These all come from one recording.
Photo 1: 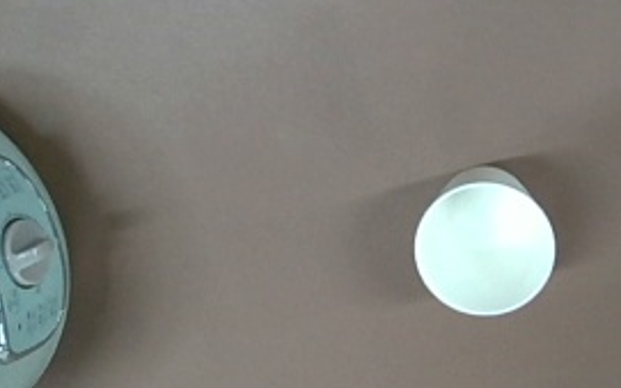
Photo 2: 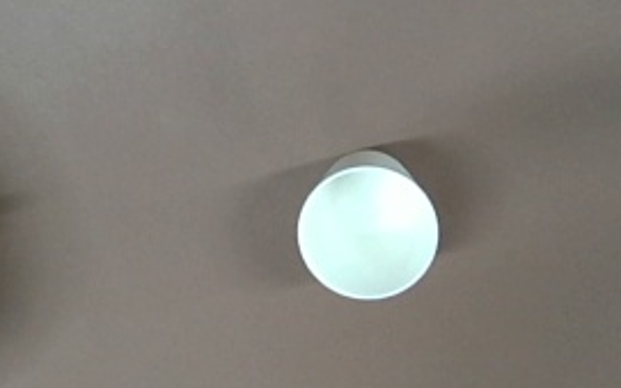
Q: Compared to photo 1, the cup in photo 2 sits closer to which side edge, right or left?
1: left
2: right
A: 1
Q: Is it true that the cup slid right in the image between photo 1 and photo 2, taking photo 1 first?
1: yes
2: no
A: 2
